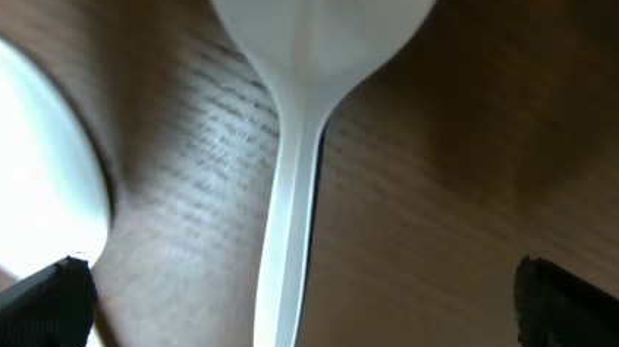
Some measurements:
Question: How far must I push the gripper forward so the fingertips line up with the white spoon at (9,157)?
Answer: About 1.4 centimeters.

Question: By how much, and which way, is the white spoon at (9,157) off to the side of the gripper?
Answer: Left by 5.9 centimeters.

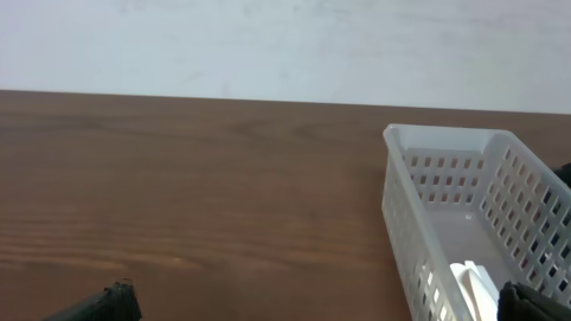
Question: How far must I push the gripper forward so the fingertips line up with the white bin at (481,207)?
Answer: About 26.0 centimeters.

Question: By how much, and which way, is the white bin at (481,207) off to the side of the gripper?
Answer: Right by 16.9 centimeters.

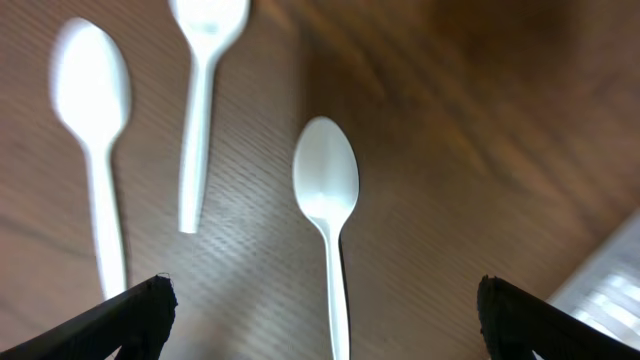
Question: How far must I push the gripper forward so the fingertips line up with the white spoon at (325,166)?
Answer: About 9.7 centimeters.

